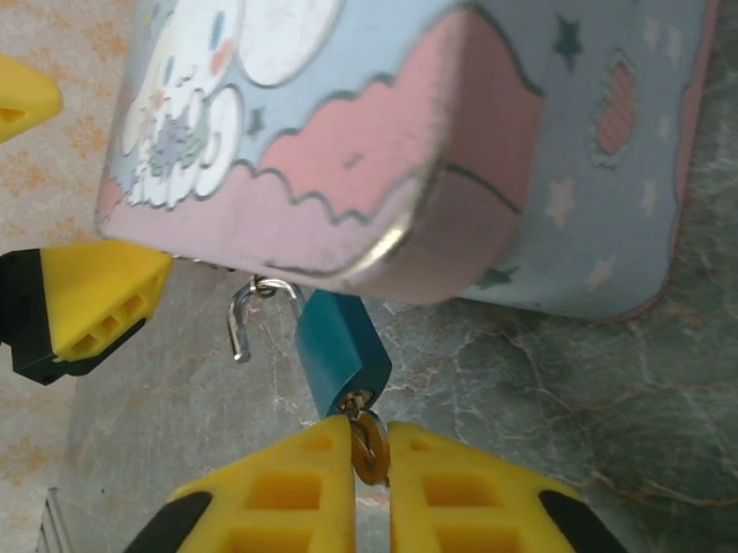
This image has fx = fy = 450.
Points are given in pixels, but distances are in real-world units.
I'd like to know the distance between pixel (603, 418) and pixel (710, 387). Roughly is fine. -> About 0.02m apart.
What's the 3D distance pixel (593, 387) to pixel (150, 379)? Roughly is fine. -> Looks like 0.32m.
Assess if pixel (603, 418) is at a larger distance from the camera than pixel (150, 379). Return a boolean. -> false
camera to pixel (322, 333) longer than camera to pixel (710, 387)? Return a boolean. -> true
